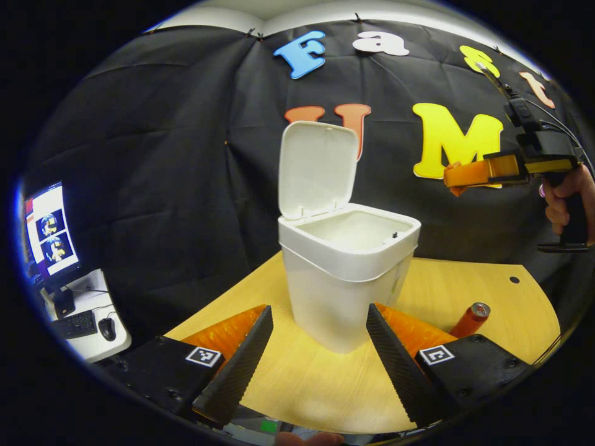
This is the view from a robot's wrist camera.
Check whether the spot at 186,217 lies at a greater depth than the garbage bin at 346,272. Yes.
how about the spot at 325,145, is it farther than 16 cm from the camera Yes.
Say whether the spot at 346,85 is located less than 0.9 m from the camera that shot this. Yes.
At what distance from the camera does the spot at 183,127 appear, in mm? 604 mm.
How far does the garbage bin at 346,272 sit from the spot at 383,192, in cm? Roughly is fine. 48 cm.
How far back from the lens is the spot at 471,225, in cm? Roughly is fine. 50 cm.
